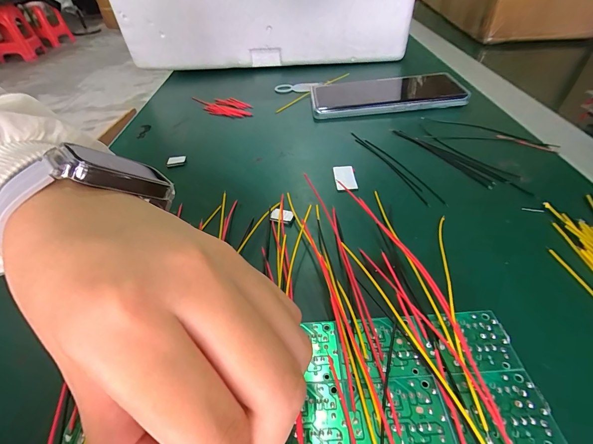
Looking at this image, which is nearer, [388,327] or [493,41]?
[388,327]

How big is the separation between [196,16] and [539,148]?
41.7cm

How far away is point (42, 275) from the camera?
8.4 centimetres

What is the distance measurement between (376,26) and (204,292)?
16.62 inches

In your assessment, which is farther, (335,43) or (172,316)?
(335,43)

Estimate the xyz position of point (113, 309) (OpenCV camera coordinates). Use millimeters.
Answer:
(-42, 20, 69)

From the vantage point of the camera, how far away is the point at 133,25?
15.56 inches

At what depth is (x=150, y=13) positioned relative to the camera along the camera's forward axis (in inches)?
15.32

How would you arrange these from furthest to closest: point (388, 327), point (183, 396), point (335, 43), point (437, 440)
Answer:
1. point (335, 43)
2. point (388, 327)
3. point (437, 440)
4. point (183, 396)

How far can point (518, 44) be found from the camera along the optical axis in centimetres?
49.1

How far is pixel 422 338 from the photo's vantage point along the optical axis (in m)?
0.13

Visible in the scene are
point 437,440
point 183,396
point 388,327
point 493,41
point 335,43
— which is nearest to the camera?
point 183,396

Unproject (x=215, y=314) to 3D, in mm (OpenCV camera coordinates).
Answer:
(-22, 25, 82)

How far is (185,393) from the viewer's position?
0.07m

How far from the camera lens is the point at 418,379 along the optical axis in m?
0.12

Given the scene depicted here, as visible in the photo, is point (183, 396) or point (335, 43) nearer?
point (183, 396)

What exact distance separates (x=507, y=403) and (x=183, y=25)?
1.615ft

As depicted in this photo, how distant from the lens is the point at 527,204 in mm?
201

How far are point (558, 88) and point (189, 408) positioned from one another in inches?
29.03

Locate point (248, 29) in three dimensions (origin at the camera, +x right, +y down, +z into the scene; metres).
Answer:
(-0.064, -0.255, 0.399)

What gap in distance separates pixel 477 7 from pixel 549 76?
0.21m

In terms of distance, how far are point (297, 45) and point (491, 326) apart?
0.40 meters

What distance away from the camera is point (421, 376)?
0.12 metres
